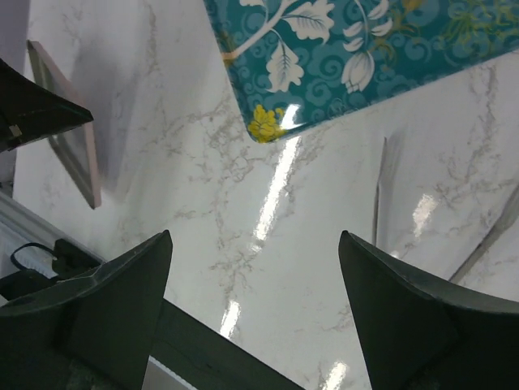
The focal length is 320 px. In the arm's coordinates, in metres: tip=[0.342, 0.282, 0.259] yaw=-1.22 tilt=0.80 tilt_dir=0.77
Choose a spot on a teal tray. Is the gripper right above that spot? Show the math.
Teal tray: pixel (306, 62)
Going straight down, the gripper lands at: (335, 184)
Offset right in the image ≈ -0.034 m
Offset up in the image ≈ 0.138 m
Image right, in the arm's axes = (cos(yaw), sin(yaw)) = (cos(-1.22), sin(-1.22)) = (0.344, -0.939)
Image up, in the arm's axes = (-sin(yaw), cos(yaw)) = (0.939, 0.344)
Move = offset right · image right + offset up · image up = -0.034 · (0.344, -0.939) + 0.138 · (0.939, 0.344) = (0.118, 0.079) m
Goal = tip + move = (0.342, 0.282) + (0.118, 0.079) = (0.460, 0.361) m
Distance to move = √(0.118² + 0.079²) = 0.142 m
Lined up (within 0.02 m)? 0.142 ≥ 0.02, so no
